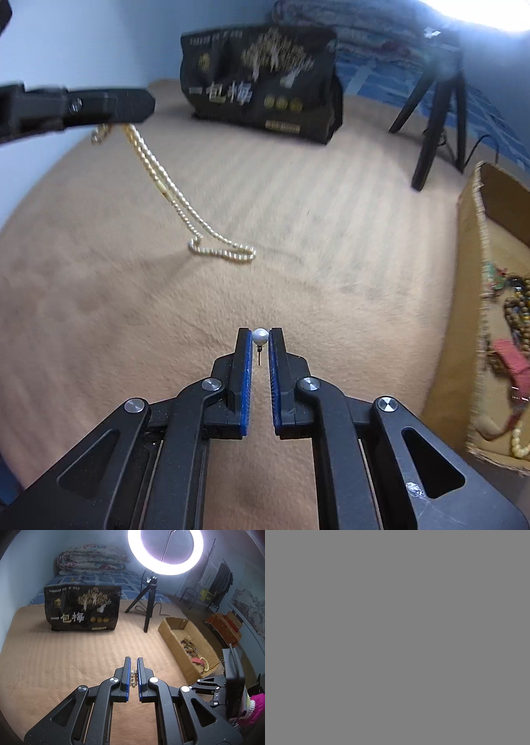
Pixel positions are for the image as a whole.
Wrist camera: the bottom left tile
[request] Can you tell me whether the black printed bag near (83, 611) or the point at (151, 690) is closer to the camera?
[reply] point at (151, 690)
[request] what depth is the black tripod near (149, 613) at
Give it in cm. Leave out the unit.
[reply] 36.3
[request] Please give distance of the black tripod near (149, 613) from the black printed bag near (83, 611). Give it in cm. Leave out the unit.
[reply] 22.7
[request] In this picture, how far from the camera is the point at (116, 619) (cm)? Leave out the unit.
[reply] 31.2
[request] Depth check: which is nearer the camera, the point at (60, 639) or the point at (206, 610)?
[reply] point at (60, 639)
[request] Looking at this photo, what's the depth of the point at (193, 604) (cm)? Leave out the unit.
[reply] 159.6
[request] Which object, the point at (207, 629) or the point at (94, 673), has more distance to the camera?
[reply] point at (207, 629)
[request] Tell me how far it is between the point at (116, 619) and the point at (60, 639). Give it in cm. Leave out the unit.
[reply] 19.2
